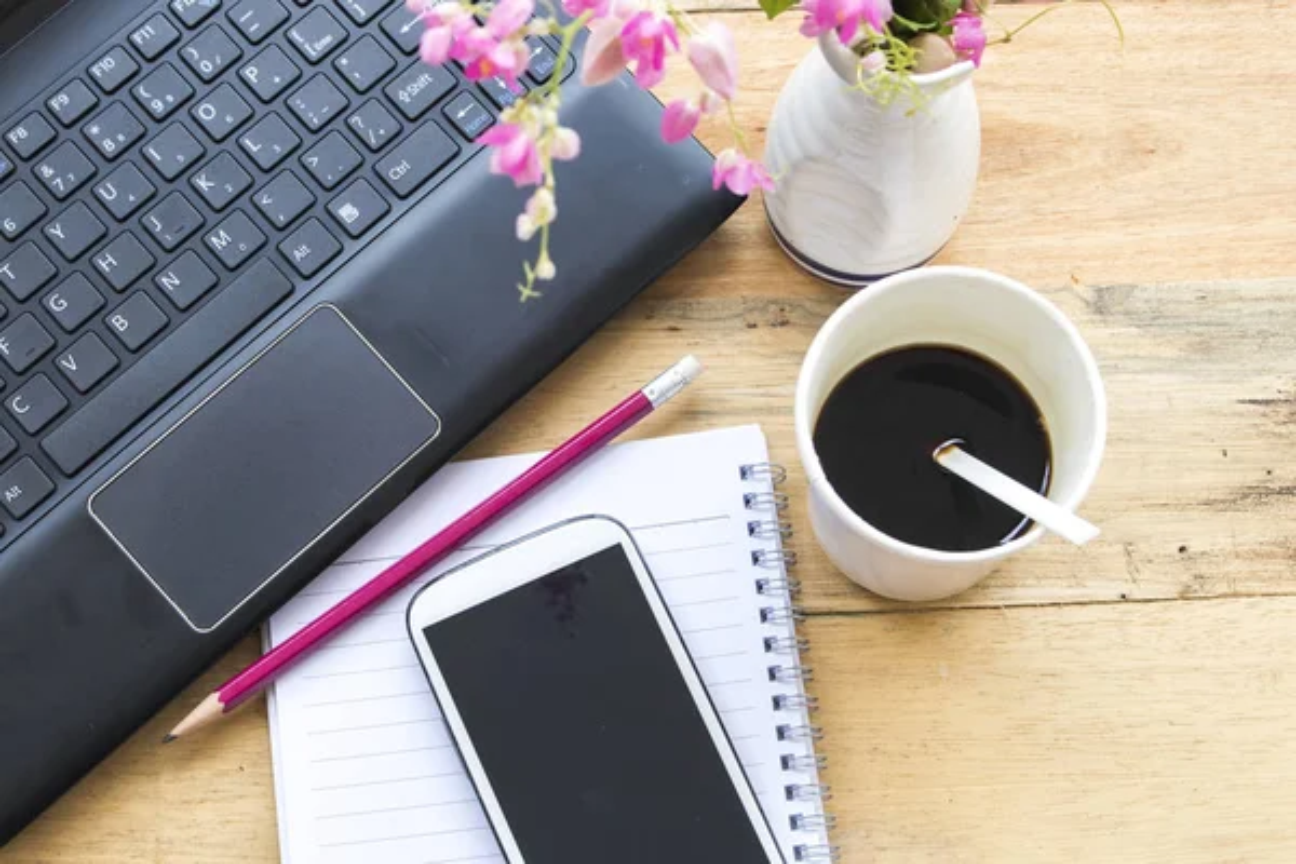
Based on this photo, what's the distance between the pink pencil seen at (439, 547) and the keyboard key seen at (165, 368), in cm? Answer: About 9.4 centimetres.
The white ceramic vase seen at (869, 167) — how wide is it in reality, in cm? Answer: The white ceramic vase seen at (869, 167): about 6.0 centimetres.
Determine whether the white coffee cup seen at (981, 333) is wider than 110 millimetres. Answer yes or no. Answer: no
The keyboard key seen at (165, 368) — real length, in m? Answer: I make the keyboard key seen at (165, 368) about 0.084 metres.
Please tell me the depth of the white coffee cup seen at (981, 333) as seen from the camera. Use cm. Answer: Looks like 58.9 centimetres.
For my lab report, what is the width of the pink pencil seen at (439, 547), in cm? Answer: It measures about 0.6 centimetres.
